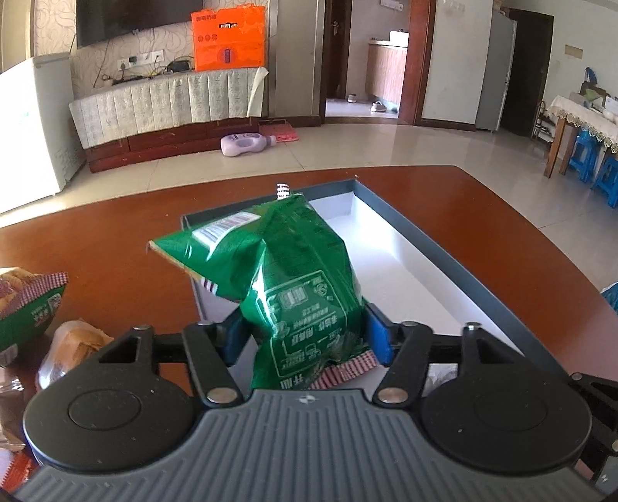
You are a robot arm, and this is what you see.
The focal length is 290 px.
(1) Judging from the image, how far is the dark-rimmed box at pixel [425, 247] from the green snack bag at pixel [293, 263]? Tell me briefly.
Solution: Best guess: 140 mm.
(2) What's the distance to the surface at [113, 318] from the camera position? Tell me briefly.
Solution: Approximately 184 mm.
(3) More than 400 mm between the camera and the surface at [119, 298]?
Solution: No
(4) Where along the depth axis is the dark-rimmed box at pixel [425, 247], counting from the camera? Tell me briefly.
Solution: Around 218 mm.
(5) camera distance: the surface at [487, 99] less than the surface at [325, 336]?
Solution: No
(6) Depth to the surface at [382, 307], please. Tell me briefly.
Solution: Estimated at 206 mm.
